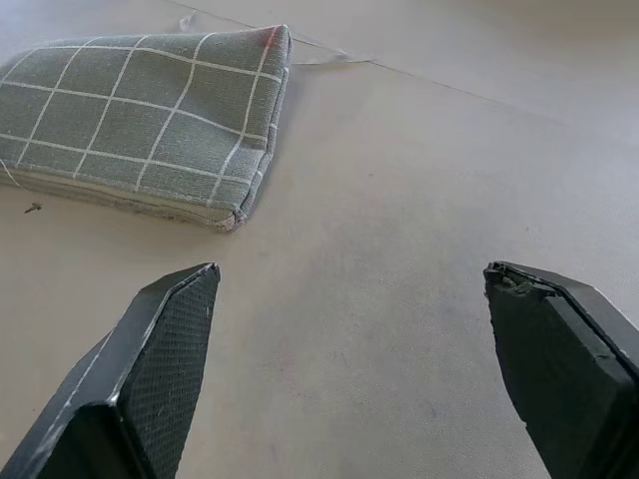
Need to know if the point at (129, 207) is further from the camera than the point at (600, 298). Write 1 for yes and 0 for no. 1
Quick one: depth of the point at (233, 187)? It's about 7.4 inches away.
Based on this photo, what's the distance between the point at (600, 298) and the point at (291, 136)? Close to 7.2 inches.
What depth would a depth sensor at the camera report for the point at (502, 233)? It's about 6.9 inches away.
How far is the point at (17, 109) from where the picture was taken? Roughly 8.4 inches.
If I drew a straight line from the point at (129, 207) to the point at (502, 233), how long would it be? I'd say 7.1 inches.
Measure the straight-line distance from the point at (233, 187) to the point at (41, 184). Just about 4.3 inches.
